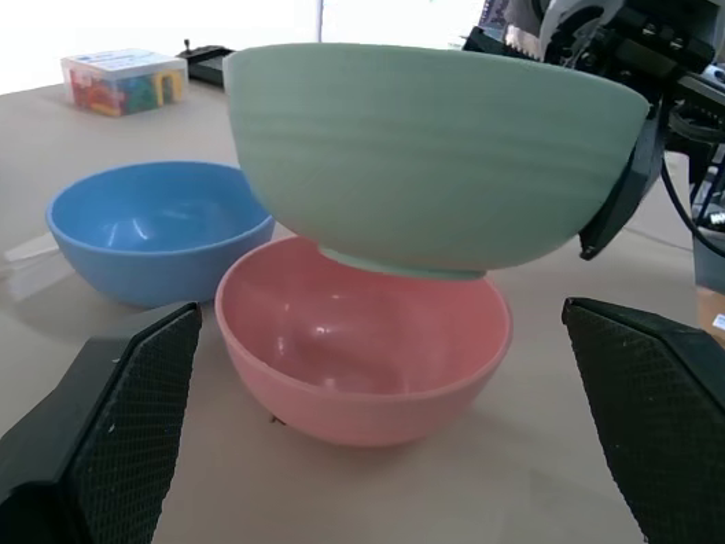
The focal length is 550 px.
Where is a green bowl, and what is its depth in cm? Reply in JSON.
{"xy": [424, 162], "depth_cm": 13.9}
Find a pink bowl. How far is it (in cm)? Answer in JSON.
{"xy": [360, 357], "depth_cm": 28.1}
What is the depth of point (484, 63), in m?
0.127
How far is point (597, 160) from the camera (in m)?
0.150
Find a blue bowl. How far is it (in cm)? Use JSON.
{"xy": [153, 234], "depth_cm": 36.8}
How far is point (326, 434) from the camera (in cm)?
20.8
